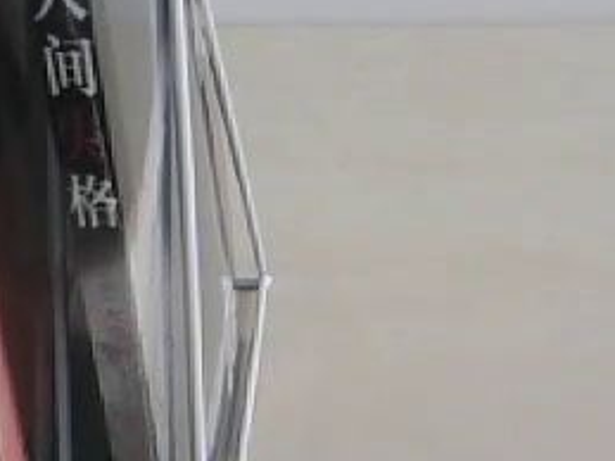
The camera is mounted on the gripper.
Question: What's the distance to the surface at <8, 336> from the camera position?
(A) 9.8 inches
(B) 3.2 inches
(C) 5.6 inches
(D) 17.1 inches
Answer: (A)

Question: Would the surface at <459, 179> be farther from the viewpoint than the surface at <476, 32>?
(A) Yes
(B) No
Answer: (B)

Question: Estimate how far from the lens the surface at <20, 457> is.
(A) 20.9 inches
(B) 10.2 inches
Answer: (B)

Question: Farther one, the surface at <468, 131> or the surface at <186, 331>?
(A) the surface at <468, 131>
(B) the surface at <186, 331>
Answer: (A)

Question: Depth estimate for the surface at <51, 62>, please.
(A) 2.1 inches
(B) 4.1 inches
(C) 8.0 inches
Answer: (C)

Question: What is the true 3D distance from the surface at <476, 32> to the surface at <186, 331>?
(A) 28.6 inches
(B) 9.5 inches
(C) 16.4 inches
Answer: (C)

